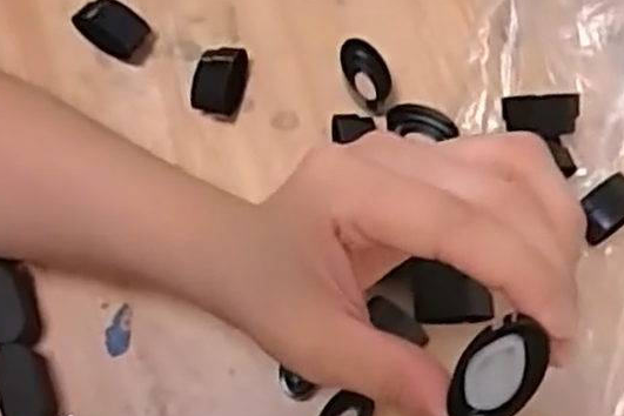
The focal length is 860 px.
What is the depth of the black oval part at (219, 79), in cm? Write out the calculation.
Endpoints: (221, 47), (221, 120)
True size ≈ 3.4 cm
Size in pixels = 120 - 47 = 73 px
Depth = focal length * true size / size in pixels = 860 * 3.4 / 73 = 40.1 cm
